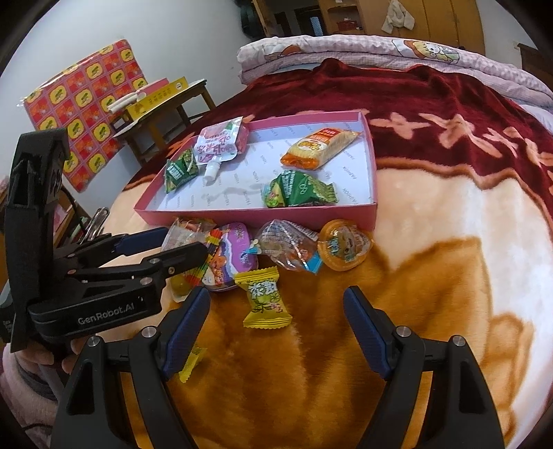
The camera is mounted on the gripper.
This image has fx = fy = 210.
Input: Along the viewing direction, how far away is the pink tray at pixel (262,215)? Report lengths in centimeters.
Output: 17 cm
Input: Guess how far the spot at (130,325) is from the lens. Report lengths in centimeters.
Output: 17 cm
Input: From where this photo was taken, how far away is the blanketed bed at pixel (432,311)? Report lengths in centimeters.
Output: 11 cm
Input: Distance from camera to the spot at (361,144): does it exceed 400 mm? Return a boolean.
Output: false
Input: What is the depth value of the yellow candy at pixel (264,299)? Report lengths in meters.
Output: 0.13 m
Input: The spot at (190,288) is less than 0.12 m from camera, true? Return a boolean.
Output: false
